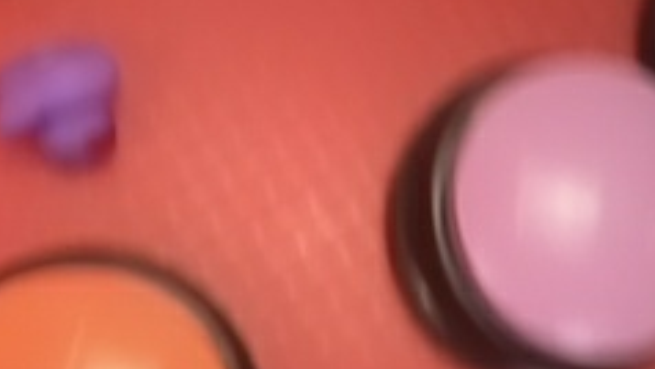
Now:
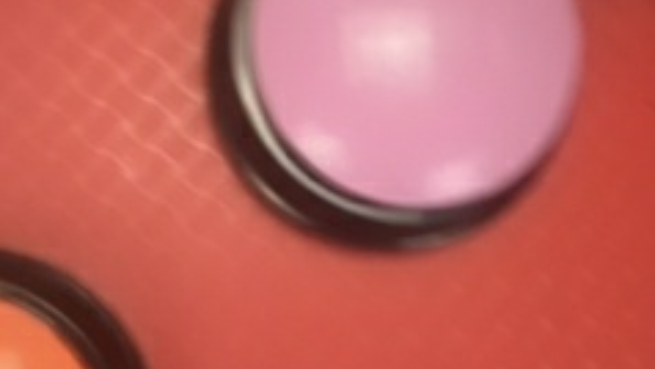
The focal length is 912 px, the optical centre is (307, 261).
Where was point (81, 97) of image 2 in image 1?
[277, 167]
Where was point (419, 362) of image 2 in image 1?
out of view
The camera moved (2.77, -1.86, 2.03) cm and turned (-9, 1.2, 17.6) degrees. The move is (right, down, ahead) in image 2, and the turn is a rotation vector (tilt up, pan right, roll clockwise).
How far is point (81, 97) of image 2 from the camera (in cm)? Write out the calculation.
Same point in image 1: (277, 167)
Lens distortion: small
Corrected for the turn = (277, 167) rotated by (9, -1.2, -17.6) degrees = (207, 38)
Parallax in x = 207 - 81 = 126 px
Pixels from centre = 207 - 307 = -100 px
Depth = (focal length × move right - pixels from centre × move ahead) / parallax = (912 × 2.77 - (-100) × 2.03) / 126 = (2526.24 - (-203)) / 126 = 2729.24 / 126 = 21.7 cm
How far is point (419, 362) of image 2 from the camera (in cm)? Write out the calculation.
Same point in image 1: out of view, so can't triangulate
Depth ≈ 22.6 cm
